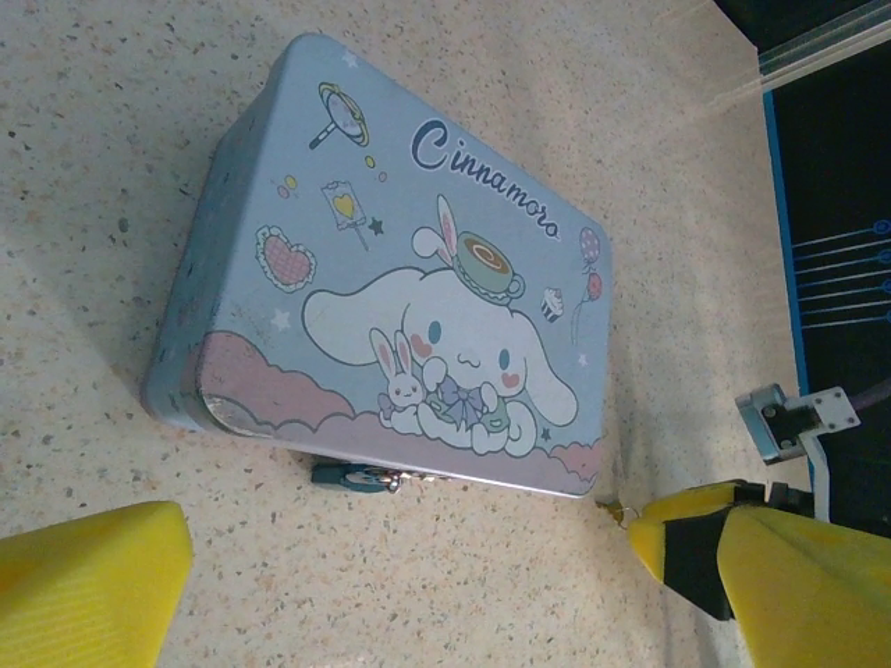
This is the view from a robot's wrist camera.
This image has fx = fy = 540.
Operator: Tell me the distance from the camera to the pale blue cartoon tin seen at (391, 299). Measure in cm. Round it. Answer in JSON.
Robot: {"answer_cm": 18}
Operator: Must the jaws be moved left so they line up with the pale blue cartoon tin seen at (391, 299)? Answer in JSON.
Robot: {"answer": true}
